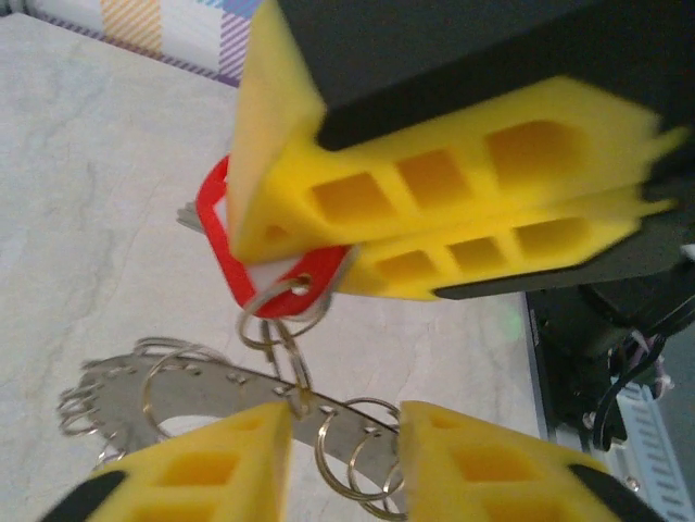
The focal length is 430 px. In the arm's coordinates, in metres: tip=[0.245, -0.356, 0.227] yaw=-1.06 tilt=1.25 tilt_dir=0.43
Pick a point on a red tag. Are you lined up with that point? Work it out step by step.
Red tag: pixel (216, 233)
Where the gripper would land, going straight down: (344, 424)
Offset right in the picture ≈ -0.032 m
Offset up in the picture ≈ 0.020 m
Picture right, in the arm's axes = (cos(yaw), sin(yaw)) = (cos(-1.06), sin(-1.06)) = (0.489, -0.872)
Picture up, in the arm's axes = (-sin(yaw), cos(yaw)) = (0.872, 0.489)
Move = offset right · picture right + offset up · picture up = -0.032 · (0.489, -0.872) + 0.020 · (0.872, 0.489) = (0.002, 0.038) m
Goal = tip + move = (0.245, -0.356) + (0.002, 0.038) = (0.247, -0.318) m
Length of the move = √(0.002² + 0.038²) = 0.038 m
Lined up (within 0.02 m)? 0.038 ≥ 0.02, so no
